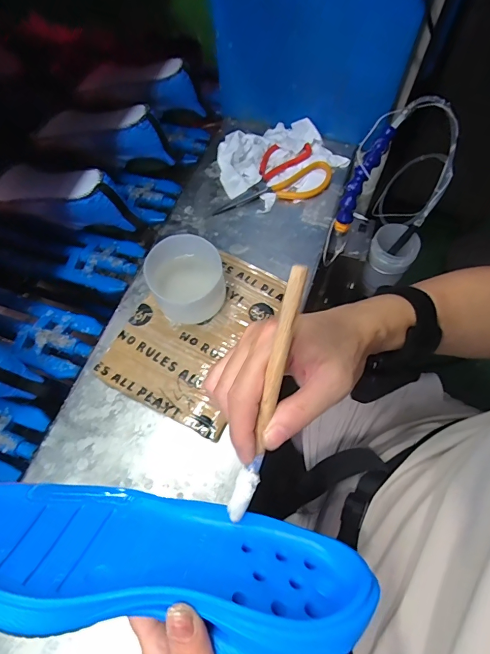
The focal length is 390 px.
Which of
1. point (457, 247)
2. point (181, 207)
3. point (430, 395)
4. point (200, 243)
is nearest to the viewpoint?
point (200, 243)

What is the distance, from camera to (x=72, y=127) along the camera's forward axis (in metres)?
0.655

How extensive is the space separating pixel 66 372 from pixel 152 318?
14.3 centimetres

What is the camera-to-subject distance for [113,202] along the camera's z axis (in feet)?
1.851

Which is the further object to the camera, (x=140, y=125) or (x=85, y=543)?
(x=140, y=125)

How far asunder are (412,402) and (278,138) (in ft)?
1.563

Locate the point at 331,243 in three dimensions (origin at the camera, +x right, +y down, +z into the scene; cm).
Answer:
(14.2, -13.7, 63.6)

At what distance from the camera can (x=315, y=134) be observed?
662mm

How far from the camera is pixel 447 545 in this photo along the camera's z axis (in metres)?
0.253

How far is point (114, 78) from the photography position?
70.4 centimetres

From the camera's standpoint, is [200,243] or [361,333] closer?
[361,333]

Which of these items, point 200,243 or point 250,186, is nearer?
point 200,243

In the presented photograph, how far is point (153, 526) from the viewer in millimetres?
285

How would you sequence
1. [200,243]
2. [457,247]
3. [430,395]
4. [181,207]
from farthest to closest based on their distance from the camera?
1. [457,247]
2. [181,207]
3. [430,395]
4. [200,243]

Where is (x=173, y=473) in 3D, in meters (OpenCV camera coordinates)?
(-0.081, 0.164, 0.434)

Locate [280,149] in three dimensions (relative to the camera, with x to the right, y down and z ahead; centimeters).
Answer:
(5.8, -29.2, 63.9)

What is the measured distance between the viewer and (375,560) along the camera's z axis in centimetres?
31.5

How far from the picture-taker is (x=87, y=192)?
0.541 meters

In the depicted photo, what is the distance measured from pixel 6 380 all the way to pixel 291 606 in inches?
15.35

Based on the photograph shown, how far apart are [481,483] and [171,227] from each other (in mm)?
505

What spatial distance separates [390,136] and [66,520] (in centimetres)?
57.9

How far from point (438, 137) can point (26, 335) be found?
0.816m

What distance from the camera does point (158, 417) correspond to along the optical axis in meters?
0.458
